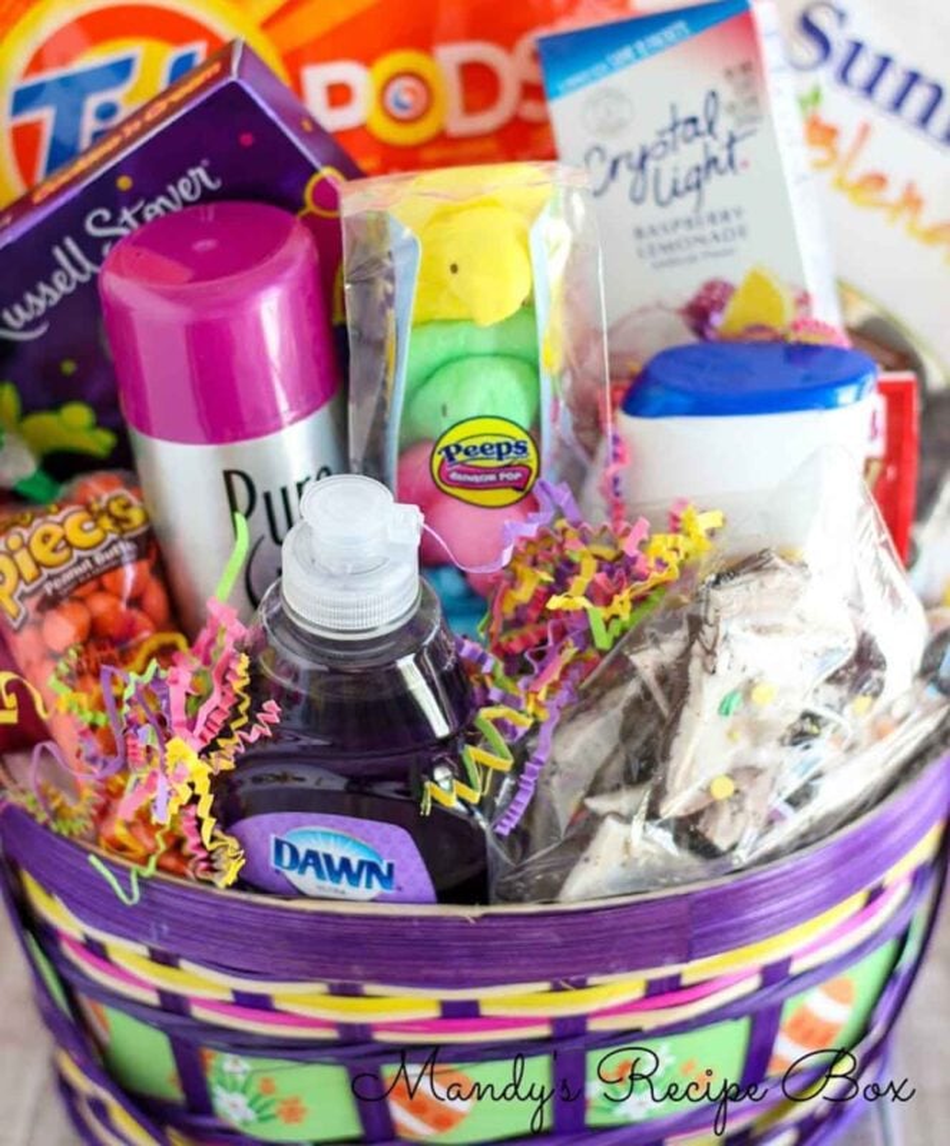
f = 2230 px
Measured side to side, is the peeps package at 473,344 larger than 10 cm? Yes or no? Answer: No.
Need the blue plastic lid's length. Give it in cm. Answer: Roughly 7.1 cm.
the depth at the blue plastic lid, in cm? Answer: Roughly 63.7 cm.
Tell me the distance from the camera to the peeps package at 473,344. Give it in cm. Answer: Roughly 63.0 cm.
